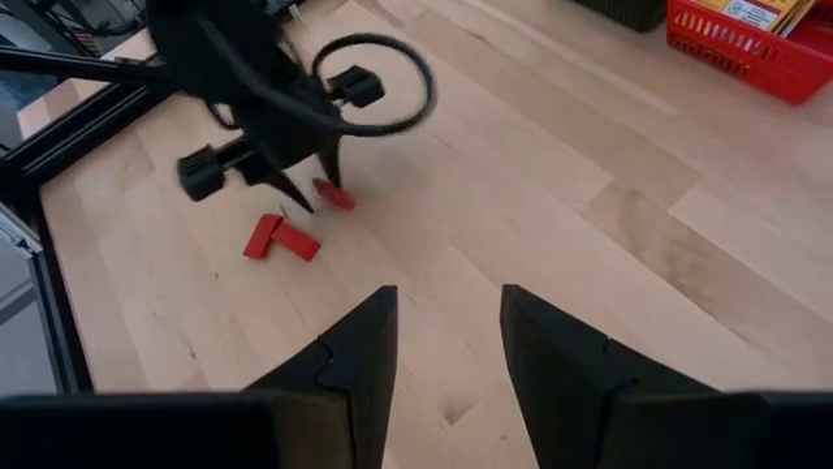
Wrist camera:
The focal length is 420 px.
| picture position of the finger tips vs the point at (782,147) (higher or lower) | Lower. |
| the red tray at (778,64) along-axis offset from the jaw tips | 26.9 cm. |
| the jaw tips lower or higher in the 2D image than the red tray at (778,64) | Lower. |
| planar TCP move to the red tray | 28.3 cm to the right, then 6.3 cm up. |
